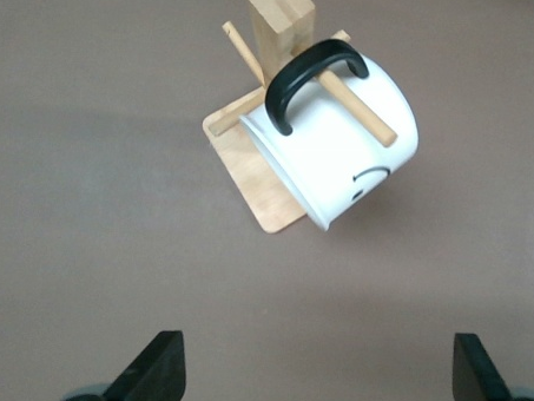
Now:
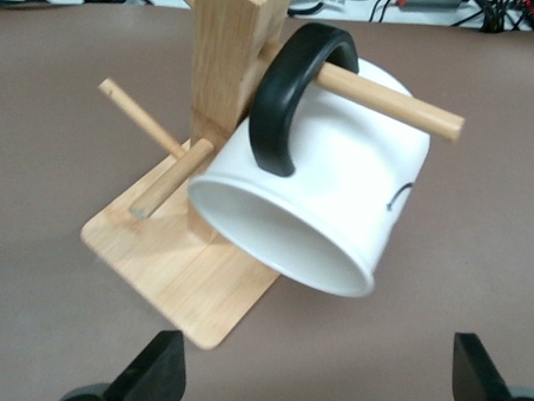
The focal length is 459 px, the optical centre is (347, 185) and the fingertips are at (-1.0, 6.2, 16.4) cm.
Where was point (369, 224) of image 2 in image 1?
[336, 187]
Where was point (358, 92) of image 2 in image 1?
[339, 97]
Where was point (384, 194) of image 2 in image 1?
[356, 168]
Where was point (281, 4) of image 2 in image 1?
[301, 27]
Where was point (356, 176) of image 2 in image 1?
[339, 149]
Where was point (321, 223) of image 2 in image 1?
[297, 178]
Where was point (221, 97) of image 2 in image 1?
[272, 69]
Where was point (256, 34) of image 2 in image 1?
[281, 45]
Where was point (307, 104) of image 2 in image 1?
[318, 90]
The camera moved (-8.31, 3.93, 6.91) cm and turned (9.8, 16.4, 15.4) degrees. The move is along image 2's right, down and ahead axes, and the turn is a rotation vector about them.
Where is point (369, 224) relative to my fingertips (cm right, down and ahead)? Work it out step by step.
Same point in image 1: (336, 187)
Lens distortion: small
With the camera's turn undone = (336, 187) rotated by (-9.8, -16.4, -15.4) degrees = (212, 290)
Parallax in x = 212 - 369 = -157 px
Pixels from centre = 212 - 347 = -135 px
Depth = (focal length * move right - pixels from centre * move ahead) / parallax = (459 * (-8.31) - (-135) * 6.91) / (-157) = (-3814.29 - (-932.85)) / (-157) = -2881.44 / (-157) = 18.4 cm
Right of the camera = (x - centre x) * depth / focal length = (369 - 347) * 18.4 / 459 = 0.9 cm
Down from the camera = (y - centre y) * depth / focal length = (224 - 185) * 18.4 / 459 = 1.6 cm
From the fingertips = (right, down, depth) - fingertips = (0.9, 1.6, 18.4) - (-1.0, 6.2, 16.4) = (1.9, -4.6, 2.0) cm
Between the fingers? no
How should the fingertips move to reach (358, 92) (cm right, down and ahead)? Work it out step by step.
Same point in image 1: (339, 97)
Lens distortion: small
With the camera's turn undone = (339, 97) rotated by (-9.8, -16.4, -15.4) degrees = (192, 197)
Parallax in x = 192 - 358 = -166 px
Pixels from centre = 192 - 347 = -155 px
Depth = (focal length * move right - pixels from centre * move ahead) / parallax = (459 * (-8.31) - (-155) * 6.91) / (-166) = (-3814.29 - (-1071.05)) / (-166) = -2743.24 / (-166) = 16.5 cm
Right of the camera = (x - centre x) * depth / focal length = (358 - 347) * 16.5 / 459 = 0.4 cm
Down from the camera = (y - centre y) * depth / focal length = (92 - 185) * 16.5 / 459 = -3.3 cm
From the fingertips = (right, down, depth) - fingertips = (0.4, -3.3, 16.5) - (-1.0, 6.2, 16.4) = (1.4, -9.5, 0.1) cm
Between the fingers? no
